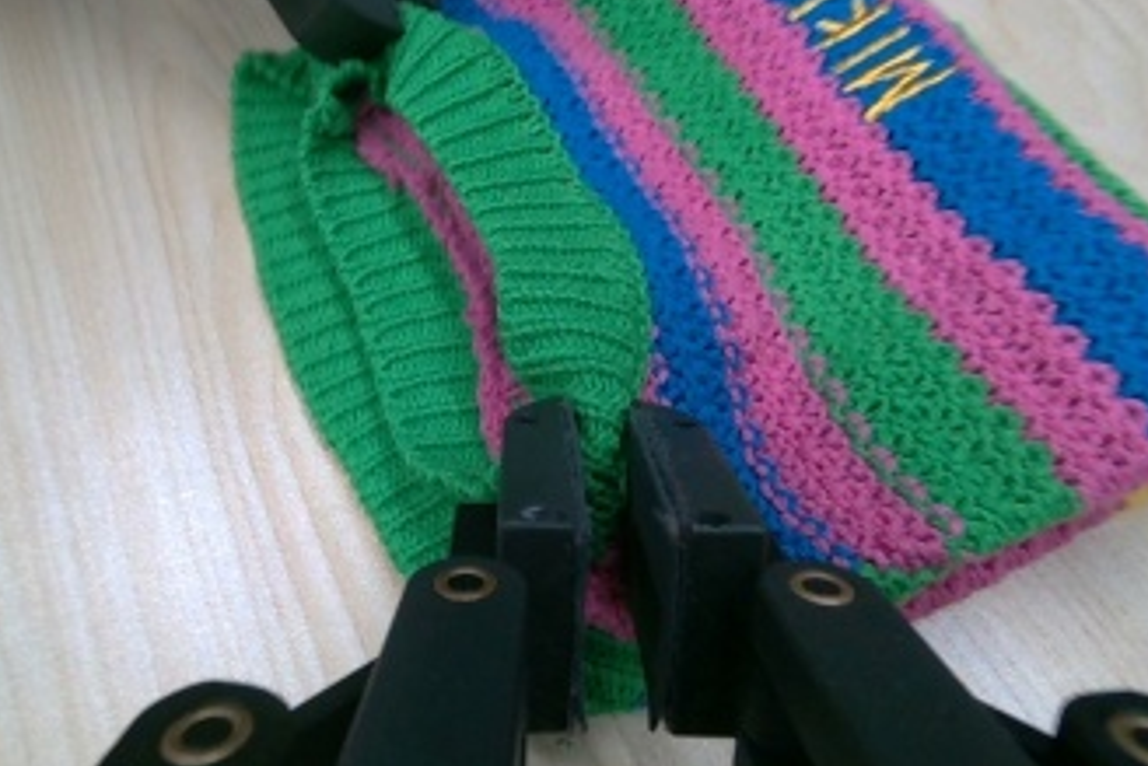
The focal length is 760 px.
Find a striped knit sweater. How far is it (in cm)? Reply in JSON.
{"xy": [705, 201], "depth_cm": 11.4}
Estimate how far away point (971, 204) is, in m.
0.10
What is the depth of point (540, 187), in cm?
11.6
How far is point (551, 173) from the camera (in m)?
0.12
